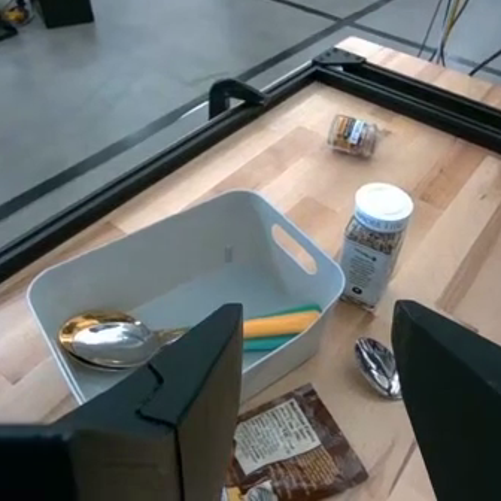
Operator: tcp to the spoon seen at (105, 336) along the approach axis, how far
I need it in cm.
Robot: Something like 21.4cm.
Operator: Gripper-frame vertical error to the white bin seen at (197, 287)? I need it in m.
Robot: The gripper should go 0.135m down.
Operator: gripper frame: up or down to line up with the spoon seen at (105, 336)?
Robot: Go down.
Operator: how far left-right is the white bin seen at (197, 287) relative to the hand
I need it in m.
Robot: 0.081m to the left, more or less.
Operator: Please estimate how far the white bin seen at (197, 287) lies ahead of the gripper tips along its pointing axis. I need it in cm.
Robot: Still 29.6cm.
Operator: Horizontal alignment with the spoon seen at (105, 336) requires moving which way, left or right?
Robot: From what I can see, left.
